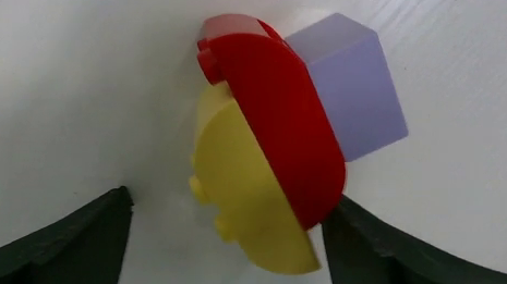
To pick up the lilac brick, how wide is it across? 19 millimeters
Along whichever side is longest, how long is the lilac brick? 41 millimeters
